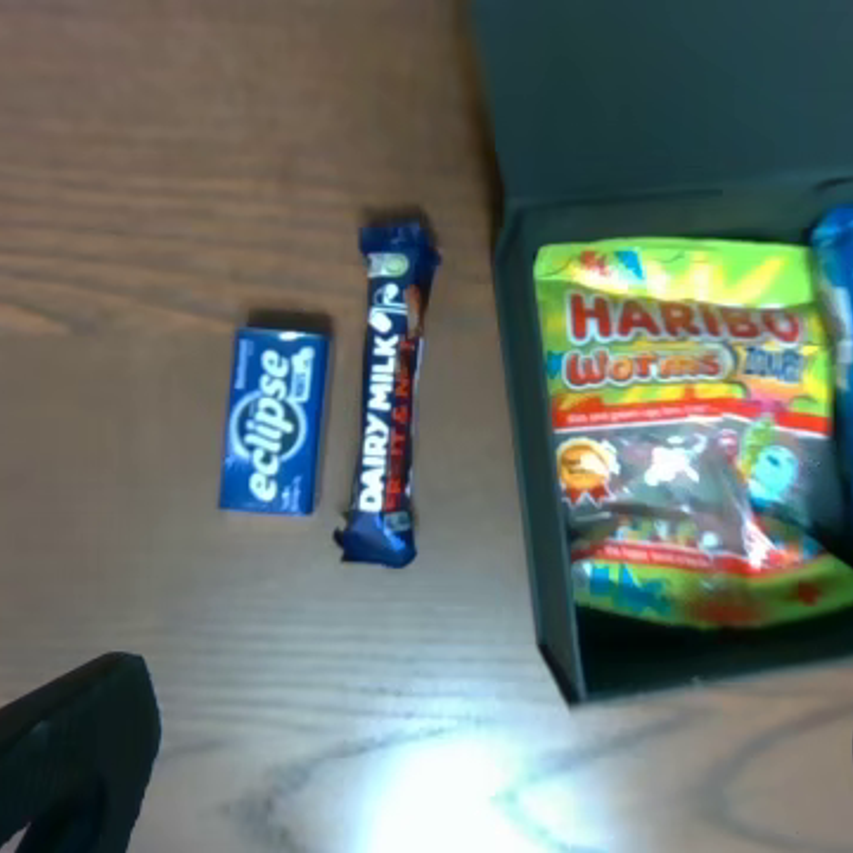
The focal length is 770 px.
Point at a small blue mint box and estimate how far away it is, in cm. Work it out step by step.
Location: (271, 453)
Endpoints: (266, 513), (283, 329)
Span in pixels = sqrt((283 - 266)^2 + (513 - 329)^2) = 185 px
True span: about 7.7 cm
Depth = focal length * true span / span in pixels = 770 * 7.7 / 185 = 32.0 cm
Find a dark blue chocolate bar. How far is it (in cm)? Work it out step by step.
Location: (377, 536)
Endpoints: (373, 563), (401, 223)
Span in pixels = sqrt((401 - 373)^2 + (563 - 223)^2) = 341 px
True span: about 14.4 cm
Depth = focal length * true span / span in pixels = 770 * 14.4 / 341 = 32.5 cm
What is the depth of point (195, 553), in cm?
34.0
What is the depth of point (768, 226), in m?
0.335
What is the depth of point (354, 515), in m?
0.321
